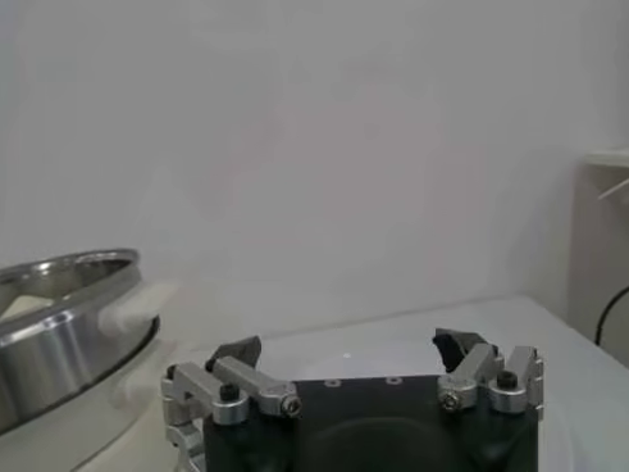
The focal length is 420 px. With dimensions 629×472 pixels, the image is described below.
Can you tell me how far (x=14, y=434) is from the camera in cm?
30.1

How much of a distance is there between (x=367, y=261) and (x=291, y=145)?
224 mm

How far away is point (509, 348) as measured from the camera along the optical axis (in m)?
0.559

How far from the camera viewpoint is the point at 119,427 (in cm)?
36.4

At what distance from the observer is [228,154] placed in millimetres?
662

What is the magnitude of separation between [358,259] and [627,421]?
0.410 meters

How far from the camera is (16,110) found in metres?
0.641

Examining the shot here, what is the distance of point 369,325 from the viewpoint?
2.314ft

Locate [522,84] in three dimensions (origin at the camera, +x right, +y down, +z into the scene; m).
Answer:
(0.321, -0.234, 0.644)

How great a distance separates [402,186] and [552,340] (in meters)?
0.310

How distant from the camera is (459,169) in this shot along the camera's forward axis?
67.3 centimetres

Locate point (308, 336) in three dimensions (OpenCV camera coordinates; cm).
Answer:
(-1.1, 16.8, 70.2)

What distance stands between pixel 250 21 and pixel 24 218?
466 mm

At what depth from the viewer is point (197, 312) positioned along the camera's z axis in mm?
718

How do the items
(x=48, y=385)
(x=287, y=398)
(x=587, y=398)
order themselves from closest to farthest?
(x=287, y=398) < (x=48, y=385) < (x=587, y=398)

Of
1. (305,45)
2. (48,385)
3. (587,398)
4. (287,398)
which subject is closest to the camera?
(287,398)

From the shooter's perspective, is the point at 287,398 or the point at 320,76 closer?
the point at 287,398

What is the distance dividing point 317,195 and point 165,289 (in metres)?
0.328

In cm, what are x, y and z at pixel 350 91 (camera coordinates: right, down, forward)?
(5.5, -21.8, 64.3)

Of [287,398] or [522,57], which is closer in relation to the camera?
[287,398]

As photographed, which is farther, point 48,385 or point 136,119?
point 136,119

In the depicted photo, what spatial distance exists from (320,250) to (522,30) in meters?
0.456

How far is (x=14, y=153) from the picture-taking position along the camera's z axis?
0.654m
